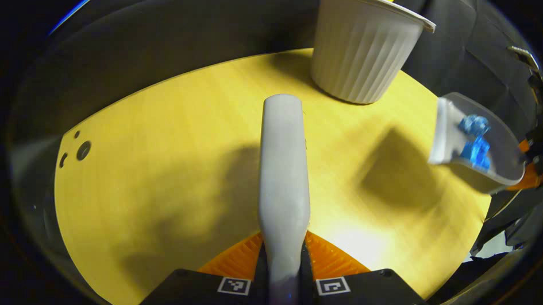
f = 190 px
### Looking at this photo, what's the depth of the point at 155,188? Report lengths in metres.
Approx. 0.198 metres

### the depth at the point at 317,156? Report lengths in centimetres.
Approx. 22.0 centimetres

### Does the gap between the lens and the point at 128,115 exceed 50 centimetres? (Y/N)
N

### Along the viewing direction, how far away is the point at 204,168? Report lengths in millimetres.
Approx. 213 millimetres

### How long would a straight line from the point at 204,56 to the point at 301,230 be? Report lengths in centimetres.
Approx. 37.5 centimetres

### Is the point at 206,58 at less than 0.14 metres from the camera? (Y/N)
N

